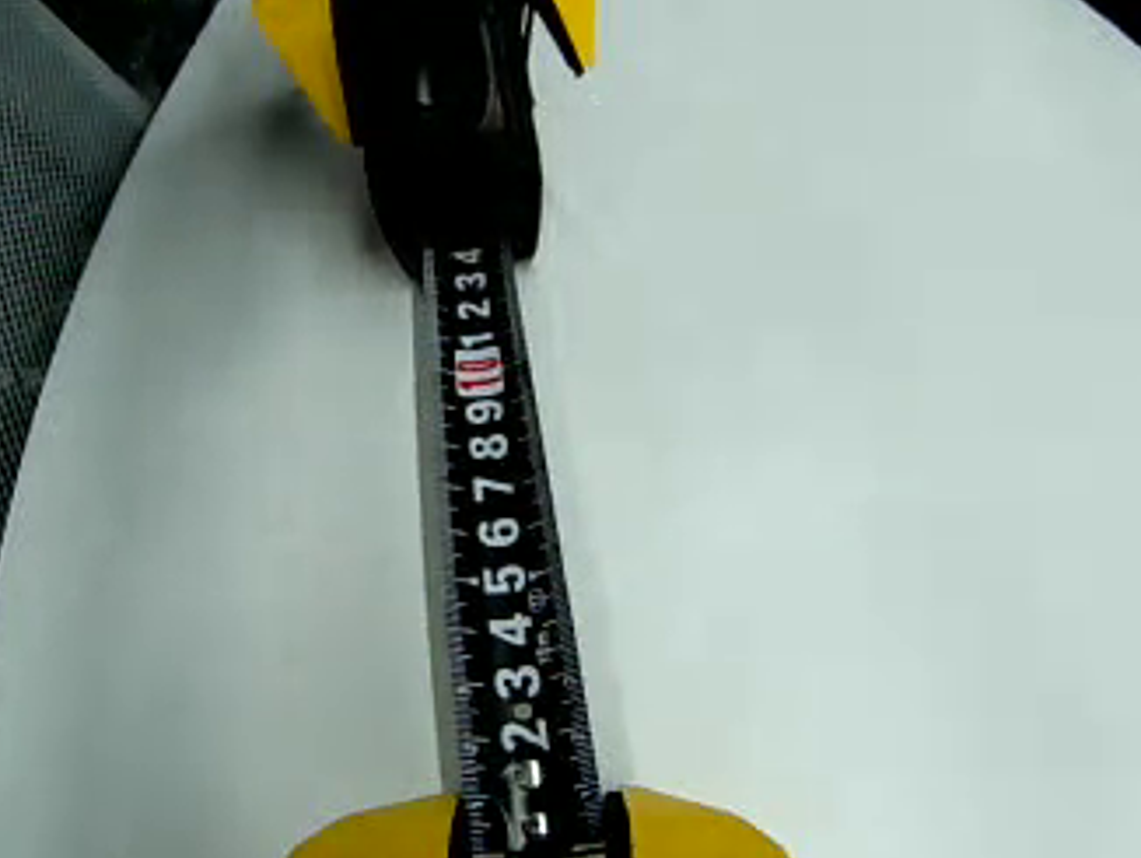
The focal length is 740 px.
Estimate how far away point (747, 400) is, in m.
0.172
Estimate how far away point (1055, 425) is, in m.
0.162
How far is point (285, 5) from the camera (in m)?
0.163
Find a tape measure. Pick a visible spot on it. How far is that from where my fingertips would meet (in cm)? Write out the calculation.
Where the fingertips would meet: pixel (562, 769), depth ≈ 12.5 cm
Tape measure: pixel (526, 782), depth ≈ 11.4 cm
Forward = object depth − fingertip depth = 11.4 − 12.5 = -1.1 cm
Right of the fingertips ≈ -0.6 cm
Down from the fingertips ≈ -0.3 cm
Total distance = √(forward² + right² + down²) = √((-1.1)² + (-0.6)² + (-0.3)²) = 1.3 cm
